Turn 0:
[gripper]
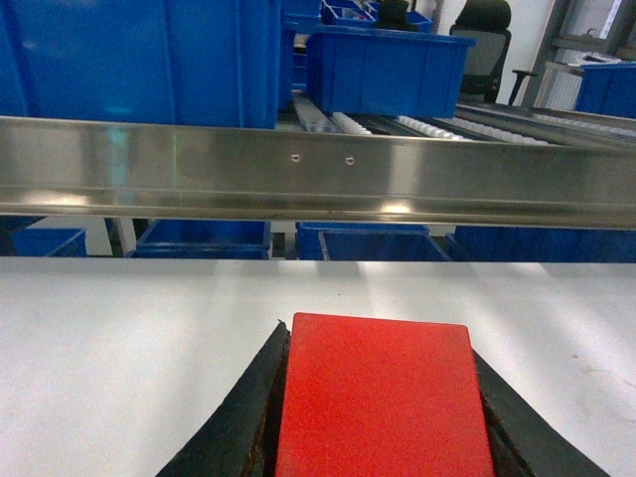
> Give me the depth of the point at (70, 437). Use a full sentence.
The distance between the lens and the point at (70, 437) is 31.4 centimeters.
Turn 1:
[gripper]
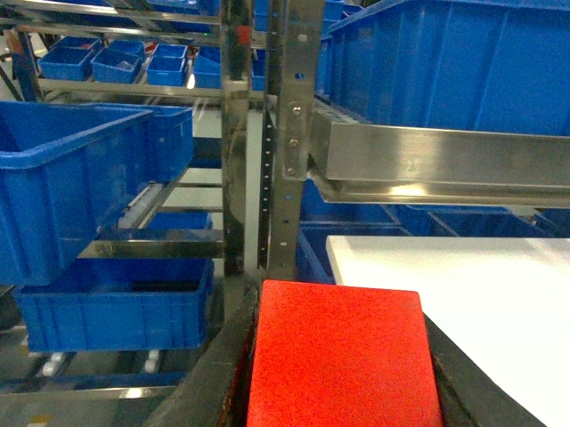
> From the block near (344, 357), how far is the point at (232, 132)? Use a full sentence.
The distance separating the block near (344, 357) and the point at (232, 132) is roughly 48.9 centimeters.
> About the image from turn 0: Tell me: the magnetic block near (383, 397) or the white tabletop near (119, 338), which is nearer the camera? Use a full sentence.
Of the two, the magnetic block near (383, 397) and the white tabletop near (119, 338), the one nearest the camera is the magnetic block.
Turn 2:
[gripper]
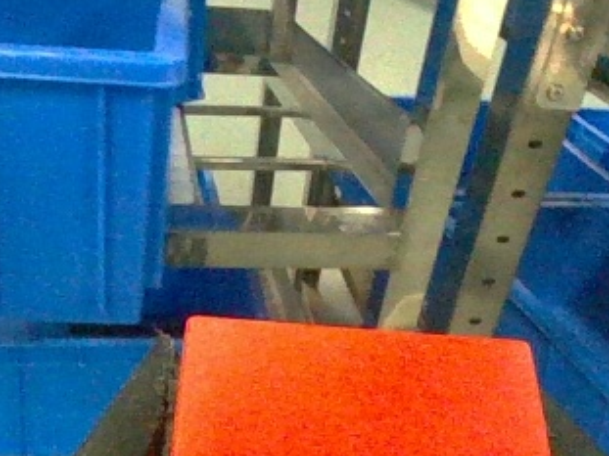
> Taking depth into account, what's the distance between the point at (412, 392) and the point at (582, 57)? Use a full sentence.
The straight-line distance between the point at (412, 392) and the point at (582, 57) is 59.8 centimeters.
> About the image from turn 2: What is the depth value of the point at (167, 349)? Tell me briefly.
The point at (167, 349) is at a depth of 8.2 centimeters.
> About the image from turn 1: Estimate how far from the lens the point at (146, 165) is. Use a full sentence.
The distance from the camera to the point at (146, 165) is 83.5 centimeters.
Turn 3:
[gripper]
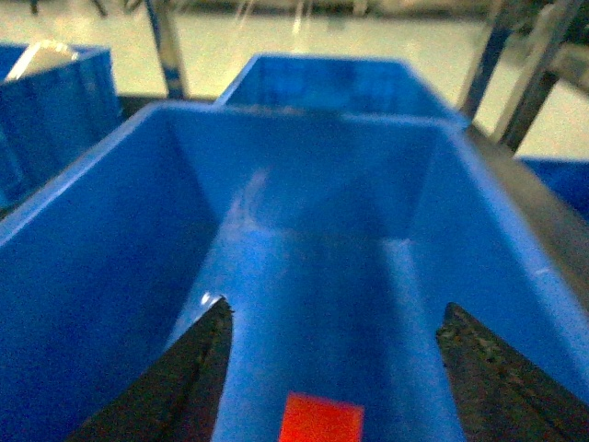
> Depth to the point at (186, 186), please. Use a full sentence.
Relative to the camera, the point at (186, 186) sits at a depth of 47.7 centimeters.
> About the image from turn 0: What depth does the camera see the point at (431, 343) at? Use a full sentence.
The estimated depth of the point at (431, 343) from the camera is 8.0 centimeters.
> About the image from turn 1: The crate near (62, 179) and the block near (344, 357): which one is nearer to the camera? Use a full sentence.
Between the crate near (62, 179) and the block near (344, 357), the one closer to the camera is the block.
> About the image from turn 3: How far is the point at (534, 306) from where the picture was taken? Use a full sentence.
The range from the camera to the point at (534, 306) is 20.7 centimeters.
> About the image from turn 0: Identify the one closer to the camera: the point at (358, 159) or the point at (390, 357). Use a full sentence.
Comparing how far the point at (358, 159) and the point at (390, 357) are from the camera, the nearer is the point at (390, 357).
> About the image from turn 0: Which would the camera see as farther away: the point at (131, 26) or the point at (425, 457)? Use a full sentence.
Given the point at (131, 26) and the point at (425, 457), the farther one from the lens is the point at (131, 26).
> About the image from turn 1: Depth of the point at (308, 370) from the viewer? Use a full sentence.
Looking through the camera, the point at (308, 370) is about 6.7 centimeters away.
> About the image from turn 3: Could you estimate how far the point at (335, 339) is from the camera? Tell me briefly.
The point at (335, 339) is at a depth of 38.0 centimeters.
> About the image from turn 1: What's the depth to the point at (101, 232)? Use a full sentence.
From where the picture was taken, the point at (101, 232) is about 59.8 centimeters away.
